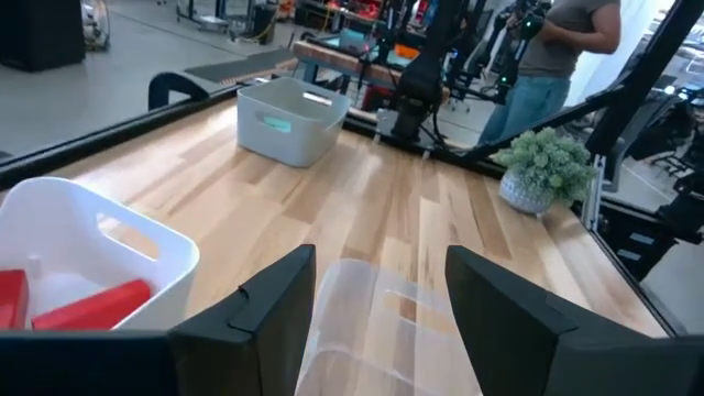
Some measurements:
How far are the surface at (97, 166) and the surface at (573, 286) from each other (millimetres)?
About 609 mm
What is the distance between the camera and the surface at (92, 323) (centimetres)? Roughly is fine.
About 22 cm
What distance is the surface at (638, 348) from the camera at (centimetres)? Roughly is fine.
About 5 cm
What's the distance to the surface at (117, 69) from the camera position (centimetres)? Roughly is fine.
About 320 cm
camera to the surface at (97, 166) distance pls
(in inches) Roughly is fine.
About 16 in
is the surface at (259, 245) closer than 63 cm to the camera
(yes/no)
Yes
